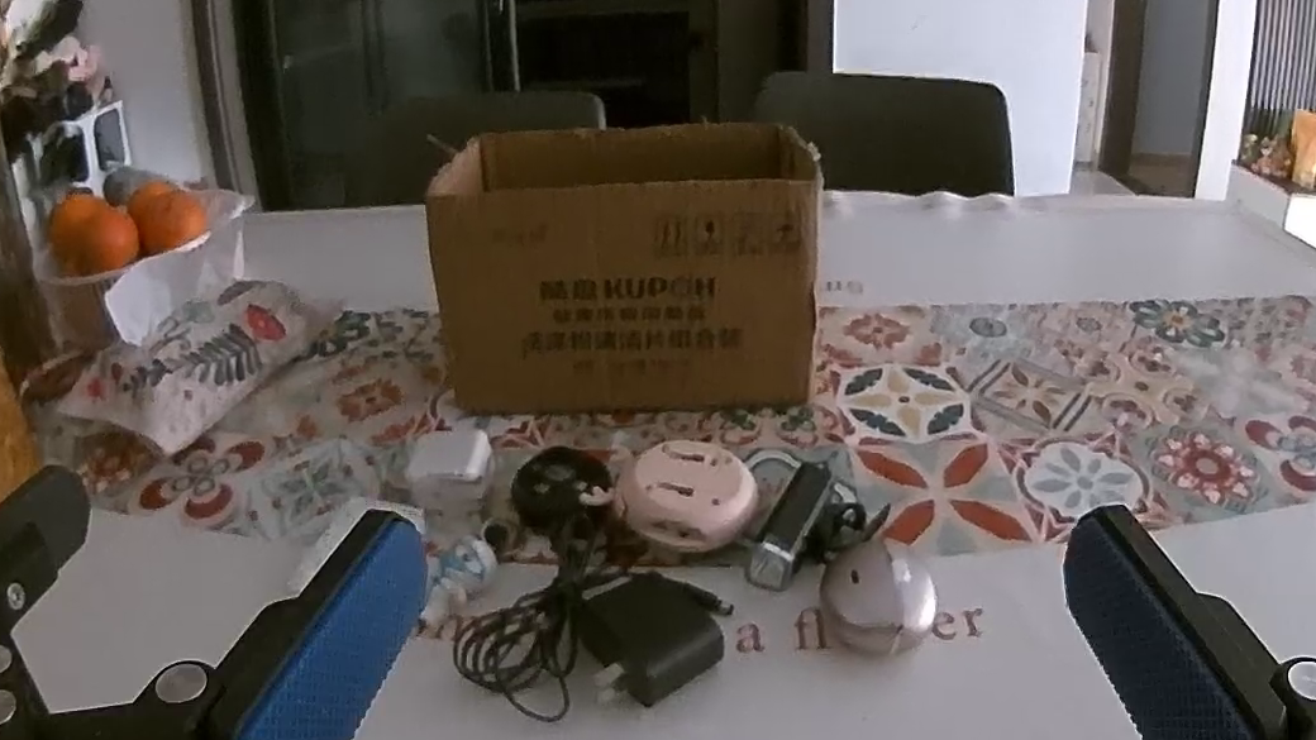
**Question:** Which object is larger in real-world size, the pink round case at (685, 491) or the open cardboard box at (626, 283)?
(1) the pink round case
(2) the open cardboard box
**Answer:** 2

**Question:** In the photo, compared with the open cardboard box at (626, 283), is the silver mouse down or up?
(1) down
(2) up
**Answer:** 1

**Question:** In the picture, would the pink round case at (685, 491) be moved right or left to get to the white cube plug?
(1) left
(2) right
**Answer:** 1

